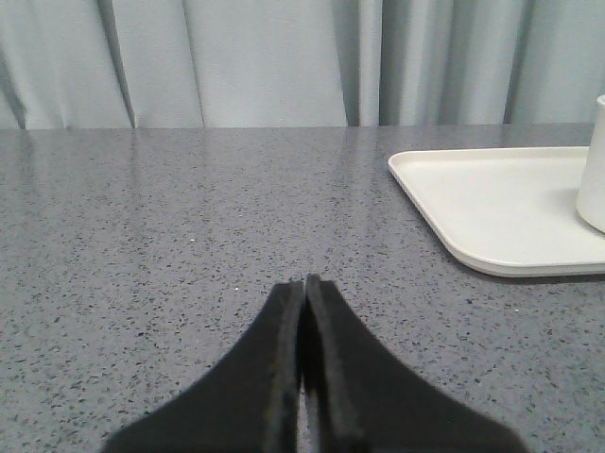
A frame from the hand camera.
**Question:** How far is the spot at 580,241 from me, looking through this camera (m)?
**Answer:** 0.320 m

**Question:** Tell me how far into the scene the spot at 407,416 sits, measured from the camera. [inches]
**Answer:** 2.5 in

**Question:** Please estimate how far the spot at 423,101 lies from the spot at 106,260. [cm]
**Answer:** 47.0 cm

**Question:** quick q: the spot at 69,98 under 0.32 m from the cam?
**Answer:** Nope

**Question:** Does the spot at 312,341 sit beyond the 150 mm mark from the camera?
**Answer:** Nope

